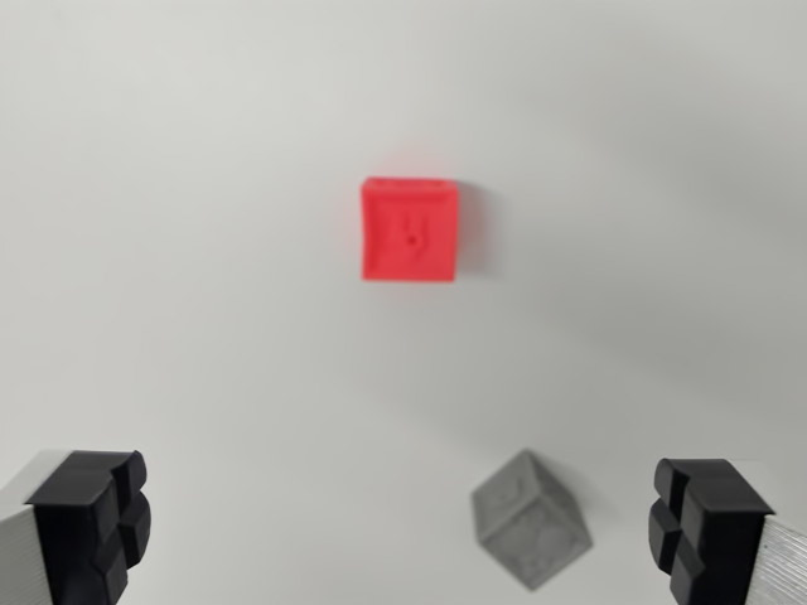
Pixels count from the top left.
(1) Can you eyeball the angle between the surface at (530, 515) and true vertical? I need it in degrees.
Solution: 87°.
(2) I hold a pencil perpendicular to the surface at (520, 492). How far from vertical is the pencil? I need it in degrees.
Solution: 89°.
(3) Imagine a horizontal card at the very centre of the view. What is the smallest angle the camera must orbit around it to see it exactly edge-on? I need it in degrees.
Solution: 74°.
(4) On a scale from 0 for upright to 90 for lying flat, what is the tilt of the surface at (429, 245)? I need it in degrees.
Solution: 82°.
